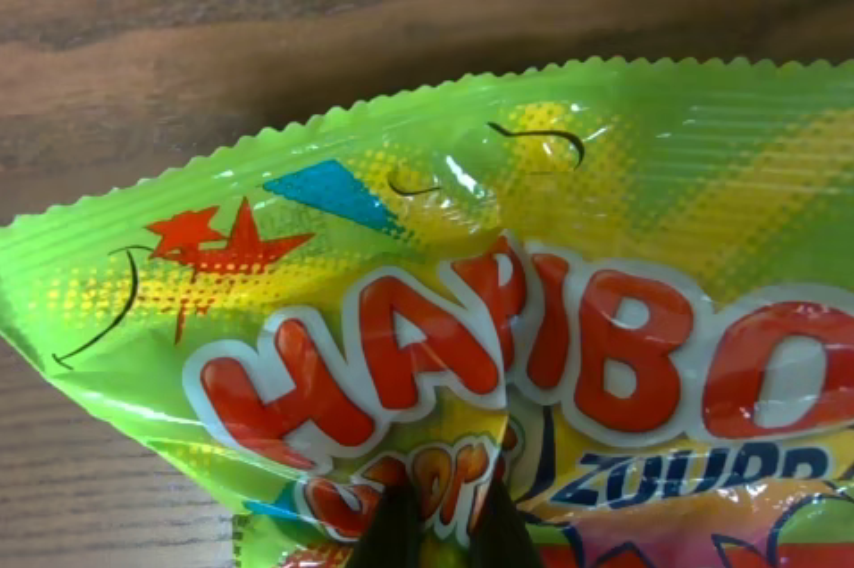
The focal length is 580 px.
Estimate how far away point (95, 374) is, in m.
0.090
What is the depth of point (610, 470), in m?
0.092
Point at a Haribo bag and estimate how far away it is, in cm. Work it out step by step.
Position in the image: (608, 284)
Edge pixels: (468, 77), (468, 542)
Size in the image = 542 - 77 = 465 px
Physical size ≈ 7.0 cm
Depth = focal length × physical size / size in the image = 580 × 7.0 / 465 = 8.7 cm
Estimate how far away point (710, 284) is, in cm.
8.8
